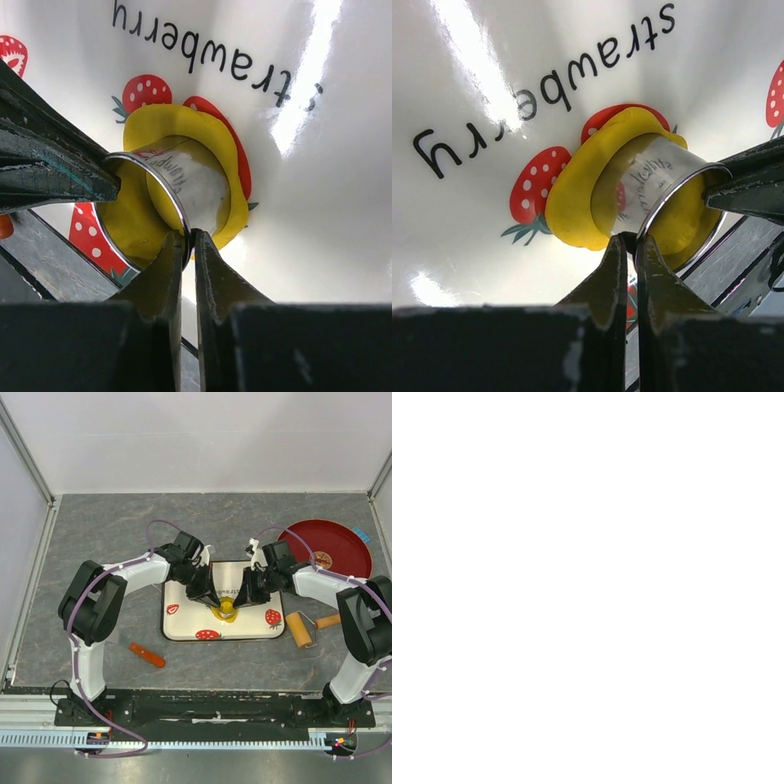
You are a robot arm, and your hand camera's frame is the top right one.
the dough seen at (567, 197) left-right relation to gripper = left
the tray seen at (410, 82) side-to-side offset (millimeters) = left 58
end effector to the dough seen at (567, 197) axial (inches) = 0.5
